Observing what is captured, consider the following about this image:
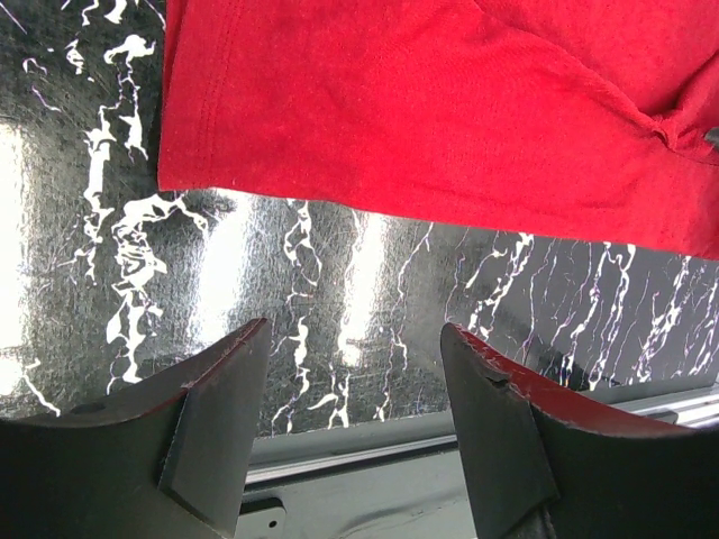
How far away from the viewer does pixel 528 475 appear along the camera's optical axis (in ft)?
0.25

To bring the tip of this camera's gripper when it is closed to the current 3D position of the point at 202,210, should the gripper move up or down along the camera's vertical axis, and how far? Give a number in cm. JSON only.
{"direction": "up", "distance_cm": 5.5}

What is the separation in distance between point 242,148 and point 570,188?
288mm

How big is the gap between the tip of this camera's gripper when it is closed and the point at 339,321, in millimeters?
162

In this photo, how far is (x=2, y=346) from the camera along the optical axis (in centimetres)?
21.5

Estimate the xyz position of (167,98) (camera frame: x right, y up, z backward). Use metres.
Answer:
(-0.095, 0.086, -0.214)

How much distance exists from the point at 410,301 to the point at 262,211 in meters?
0.14

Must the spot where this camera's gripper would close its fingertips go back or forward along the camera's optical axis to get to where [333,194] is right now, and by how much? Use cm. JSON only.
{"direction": "forward", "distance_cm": 12.2}

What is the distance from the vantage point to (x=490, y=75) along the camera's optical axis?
1.000ft

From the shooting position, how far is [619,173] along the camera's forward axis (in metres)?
0.41

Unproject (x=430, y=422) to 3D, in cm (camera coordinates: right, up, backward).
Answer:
(6.2, -13.3, -39.1)

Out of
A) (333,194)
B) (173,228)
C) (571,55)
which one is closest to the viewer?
(173,228)

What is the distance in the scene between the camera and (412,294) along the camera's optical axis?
33.6 centimetres

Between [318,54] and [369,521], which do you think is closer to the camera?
[318,54]

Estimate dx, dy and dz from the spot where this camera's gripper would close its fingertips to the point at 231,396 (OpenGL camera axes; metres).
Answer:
(-0.029, -0.010, 0.046)

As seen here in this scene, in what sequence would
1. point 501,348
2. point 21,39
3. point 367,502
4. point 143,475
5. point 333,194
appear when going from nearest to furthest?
1. point 143,475
2. point 21,39
3. point 333,194
4. point 367,502
5. point 501,348

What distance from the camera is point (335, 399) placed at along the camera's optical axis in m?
0.33

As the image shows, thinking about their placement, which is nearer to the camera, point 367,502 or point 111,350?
point 111,350

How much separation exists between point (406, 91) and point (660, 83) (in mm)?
286

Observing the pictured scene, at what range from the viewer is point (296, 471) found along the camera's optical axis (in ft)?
1.09

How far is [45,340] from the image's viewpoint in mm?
224

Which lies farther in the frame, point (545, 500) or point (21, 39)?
point (21, 39)

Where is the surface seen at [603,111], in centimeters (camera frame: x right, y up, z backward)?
(21.0, 14.0, -37.5)

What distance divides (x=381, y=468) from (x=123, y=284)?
0.840 ft

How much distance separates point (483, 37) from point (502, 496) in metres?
0.29

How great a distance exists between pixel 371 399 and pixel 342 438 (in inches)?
1.52

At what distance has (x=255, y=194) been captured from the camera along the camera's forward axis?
25.5 centimetres
